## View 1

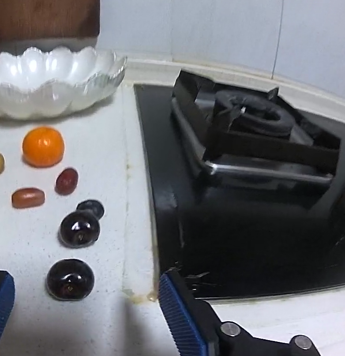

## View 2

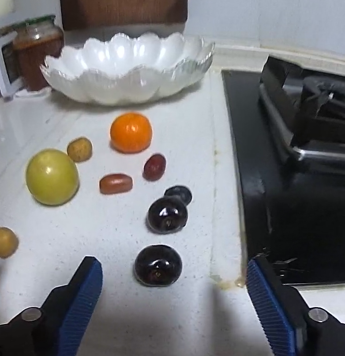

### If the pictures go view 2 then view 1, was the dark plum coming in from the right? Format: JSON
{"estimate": "yes"}

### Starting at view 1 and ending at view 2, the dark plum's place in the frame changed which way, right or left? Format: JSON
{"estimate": "right"}

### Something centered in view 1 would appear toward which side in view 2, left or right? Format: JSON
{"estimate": "right"}

